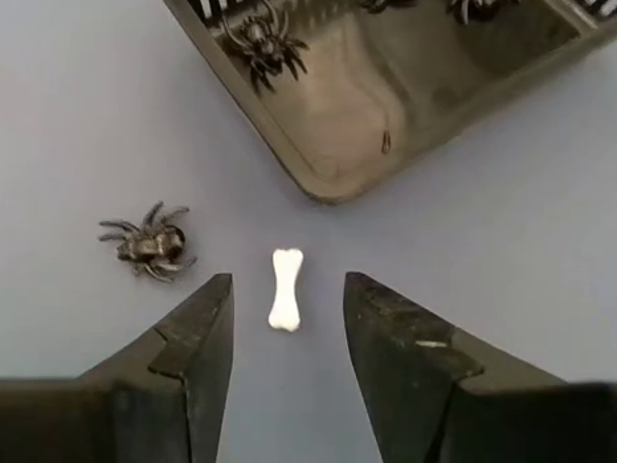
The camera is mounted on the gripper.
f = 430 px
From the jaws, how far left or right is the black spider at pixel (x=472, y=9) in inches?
Right 3.0 inches

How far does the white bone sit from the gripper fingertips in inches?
1.1 inches

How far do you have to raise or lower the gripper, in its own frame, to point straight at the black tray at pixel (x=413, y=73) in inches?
Up 2.1 inches

